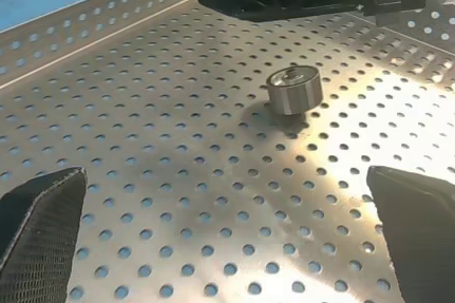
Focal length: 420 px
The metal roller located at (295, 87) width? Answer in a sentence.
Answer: That'd be about 3.3 cm.
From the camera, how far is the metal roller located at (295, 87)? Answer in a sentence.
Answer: The camera is 27.0 cm from the metal roller located at (295, 87).
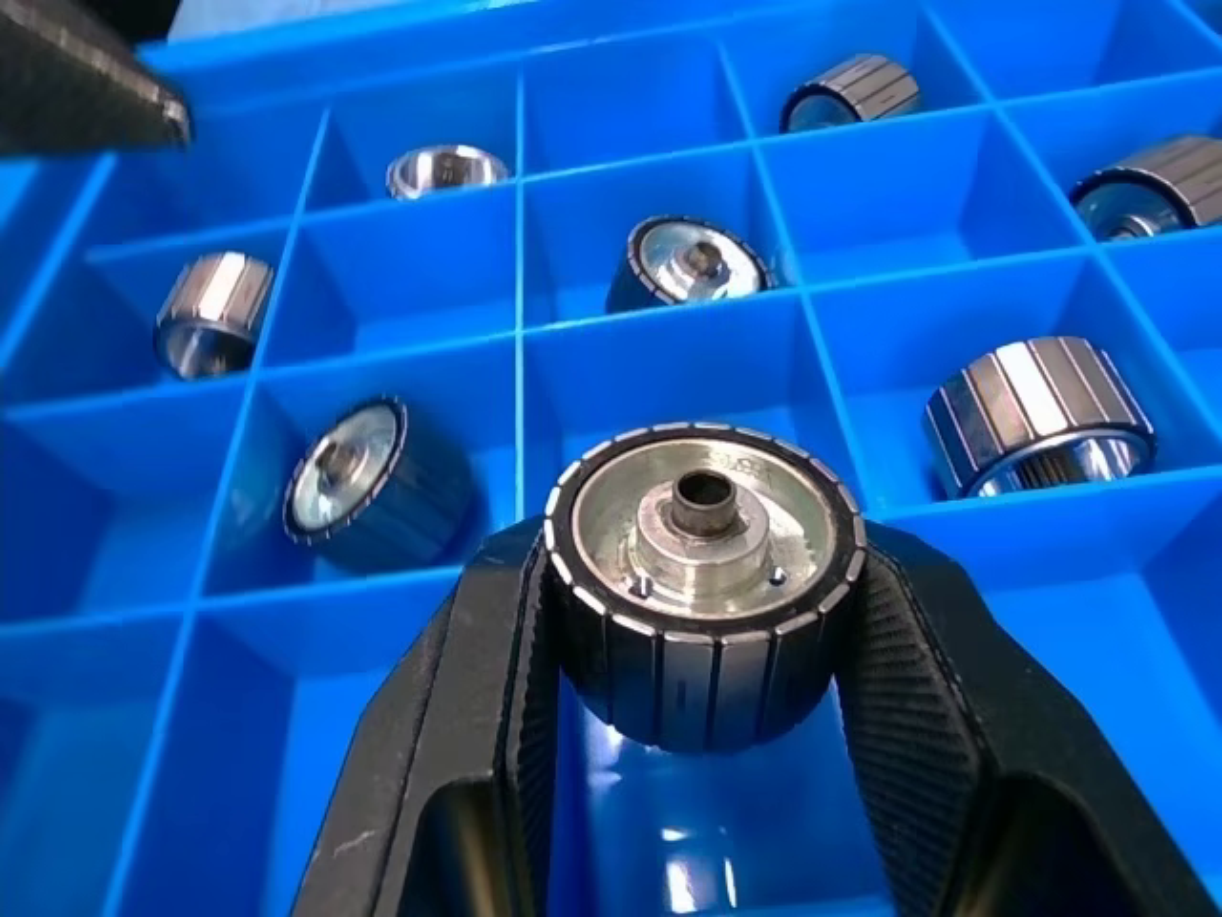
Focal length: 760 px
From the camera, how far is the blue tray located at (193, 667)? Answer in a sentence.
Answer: The camera is 11.2 cm from the blue tray located at (193, 667).
